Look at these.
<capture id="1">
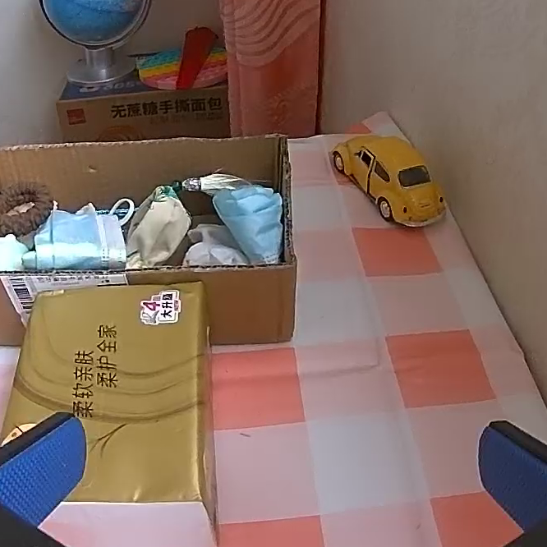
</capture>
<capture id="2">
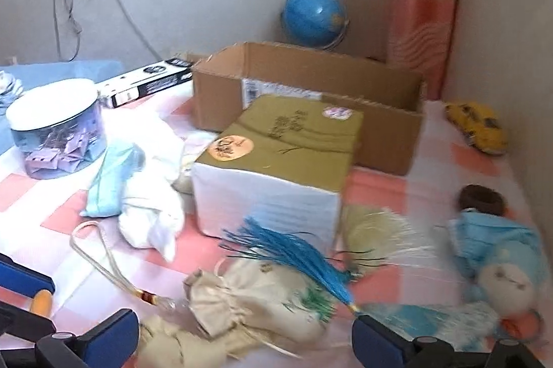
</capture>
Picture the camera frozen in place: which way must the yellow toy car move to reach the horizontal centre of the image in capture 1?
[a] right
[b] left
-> [b]
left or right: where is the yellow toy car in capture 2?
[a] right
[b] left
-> [a]
